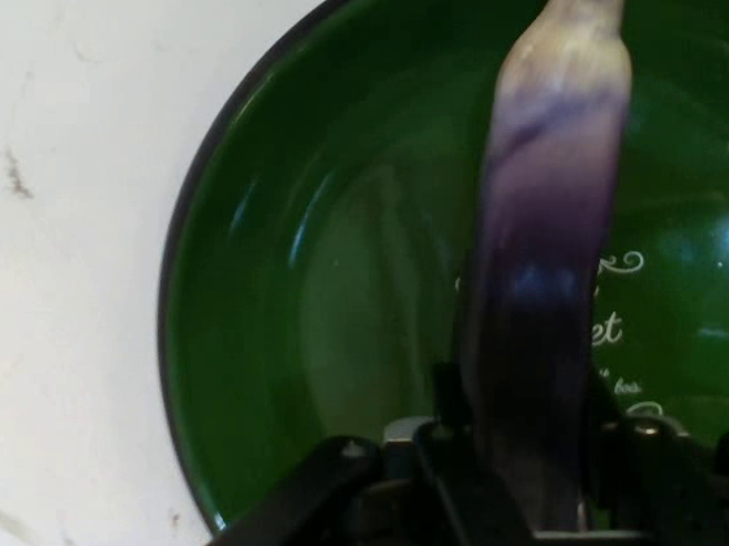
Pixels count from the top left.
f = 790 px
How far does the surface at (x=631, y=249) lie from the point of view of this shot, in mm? 224 mm
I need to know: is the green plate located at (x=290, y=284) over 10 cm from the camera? yes
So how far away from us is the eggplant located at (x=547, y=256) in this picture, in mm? 157 mm
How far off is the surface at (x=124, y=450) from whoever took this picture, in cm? 28.2 cm
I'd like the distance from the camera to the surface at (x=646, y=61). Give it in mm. 215 mm
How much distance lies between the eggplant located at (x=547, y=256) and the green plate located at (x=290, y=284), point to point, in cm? 11.4 cm
